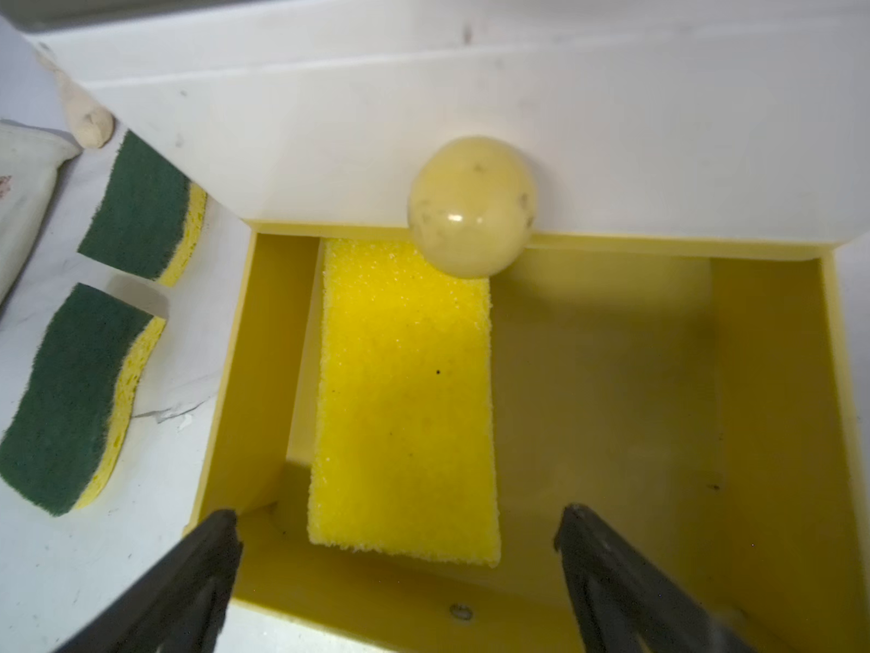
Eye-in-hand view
Question: In image coordinates where y increases downward, which object has the smaller y value: the round knob or the yellow sponge?
Answer: The round knob.

Question: In standard image coordinates, where y grows downward, which of the yellow sponge or the round knob has the smaller y value?
Answer: The round knob.

